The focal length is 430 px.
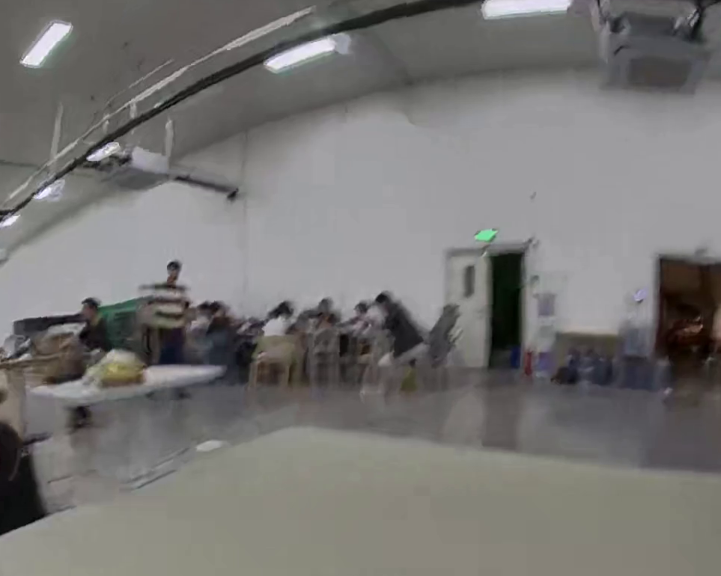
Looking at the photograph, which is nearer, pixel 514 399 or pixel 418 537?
pixel 418 537

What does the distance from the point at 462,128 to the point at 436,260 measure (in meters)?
2.426

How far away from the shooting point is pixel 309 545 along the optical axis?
2.283 ft

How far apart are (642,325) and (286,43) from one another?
594.3 centimetres

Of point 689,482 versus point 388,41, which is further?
point 388,41

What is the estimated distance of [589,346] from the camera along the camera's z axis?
573.4cm

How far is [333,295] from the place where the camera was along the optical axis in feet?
26.589

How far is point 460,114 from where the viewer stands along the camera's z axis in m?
7.196

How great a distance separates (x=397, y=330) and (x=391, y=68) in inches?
184.25

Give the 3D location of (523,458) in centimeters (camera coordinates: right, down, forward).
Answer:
(51.4, 50.6, 117.8)

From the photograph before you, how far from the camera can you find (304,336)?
570.6 cm

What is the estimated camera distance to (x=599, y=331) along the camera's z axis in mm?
6032

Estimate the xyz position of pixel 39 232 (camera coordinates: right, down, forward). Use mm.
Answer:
(-8801, -2135, 9795)

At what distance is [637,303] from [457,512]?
6.442m

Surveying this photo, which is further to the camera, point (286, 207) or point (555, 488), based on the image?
point (286, 207)

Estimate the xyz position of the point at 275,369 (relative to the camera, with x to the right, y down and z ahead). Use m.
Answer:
(-1.205, 1.125, 5.827)

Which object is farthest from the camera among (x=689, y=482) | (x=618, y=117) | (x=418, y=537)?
(x=618, y=117)

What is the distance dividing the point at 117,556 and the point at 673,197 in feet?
25.132

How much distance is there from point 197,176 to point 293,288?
9.947ft

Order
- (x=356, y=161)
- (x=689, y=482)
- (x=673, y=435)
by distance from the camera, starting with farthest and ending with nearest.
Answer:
(x=356, y=161)
(x=673, y=435)
(x=689, y=482)

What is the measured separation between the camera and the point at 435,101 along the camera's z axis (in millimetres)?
7407

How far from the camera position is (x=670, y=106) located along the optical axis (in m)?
5.599

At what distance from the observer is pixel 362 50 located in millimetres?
5939
